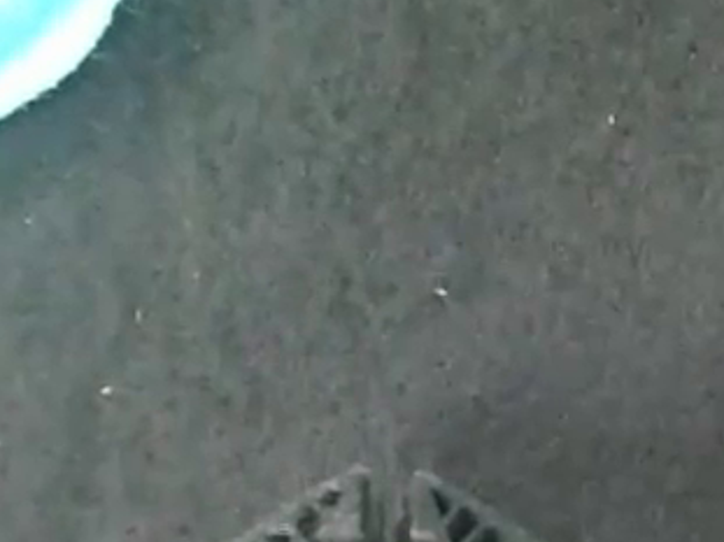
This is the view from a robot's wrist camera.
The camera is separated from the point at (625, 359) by 5.4in.
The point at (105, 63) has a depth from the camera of 6.0in.
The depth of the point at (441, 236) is 5.6in.
